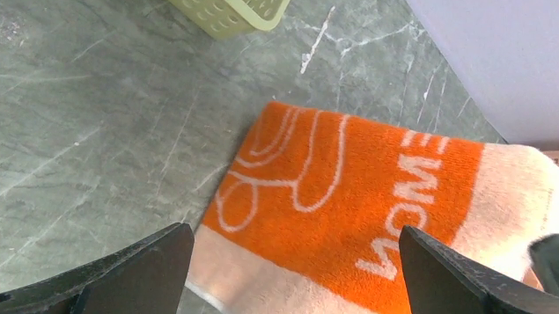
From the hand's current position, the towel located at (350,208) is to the right.
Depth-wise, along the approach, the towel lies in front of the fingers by 70 mm.
